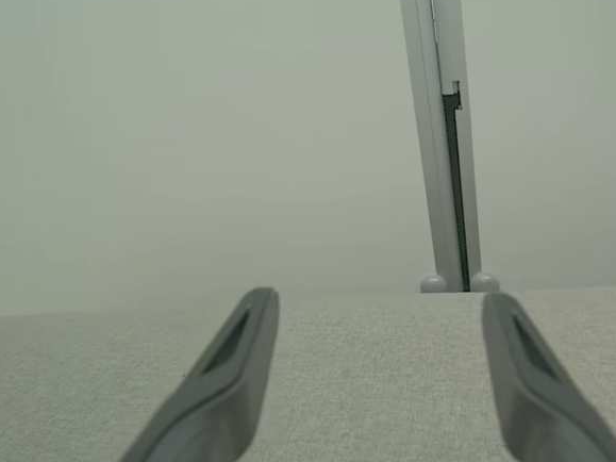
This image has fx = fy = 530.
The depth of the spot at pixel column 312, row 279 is 78.3 cm.
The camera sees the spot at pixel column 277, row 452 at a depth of 27.4 cm.
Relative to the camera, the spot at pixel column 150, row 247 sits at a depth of 86.6 cm.
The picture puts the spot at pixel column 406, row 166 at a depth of 67.3 cm.
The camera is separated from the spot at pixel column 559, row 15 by 54.8 cm.
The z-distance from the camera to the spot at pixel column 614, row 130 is 56.4 cm.
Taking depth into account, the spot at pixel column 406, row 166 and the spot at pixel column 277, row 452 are 46.9 cm apart.
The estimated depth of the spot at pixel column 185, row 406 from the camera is 7.8 cm.
